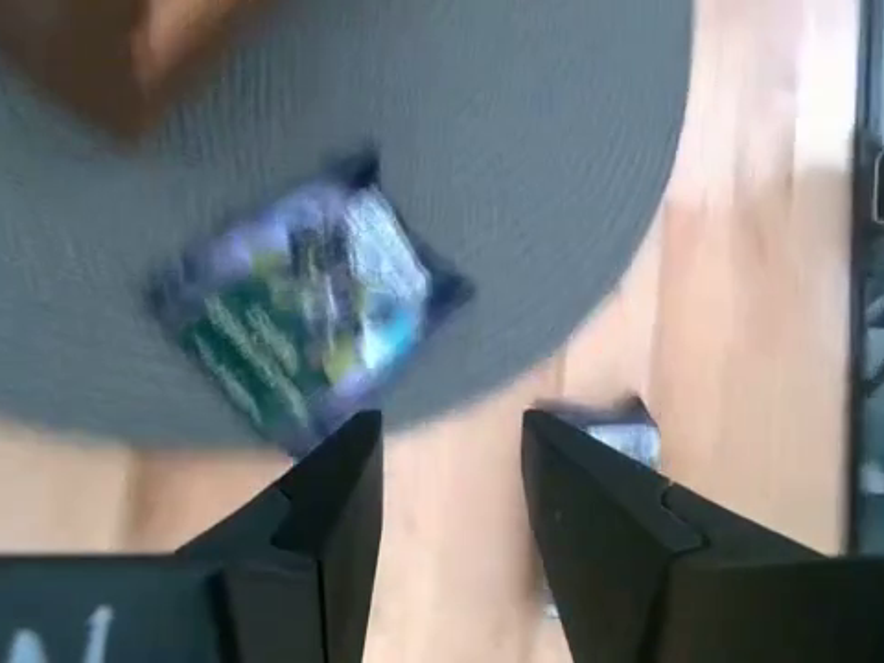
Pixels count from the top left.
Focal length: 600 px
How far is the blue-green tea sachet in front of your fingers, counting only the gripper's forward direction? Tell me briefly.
Roughly 5.6 centimeters ahead of the tips.
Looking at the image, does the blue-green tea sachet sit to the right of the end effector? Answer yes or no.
no
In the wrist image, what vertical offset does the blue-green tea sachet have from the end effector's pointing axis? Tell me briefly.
Around 0.5 centimeters up, I think.
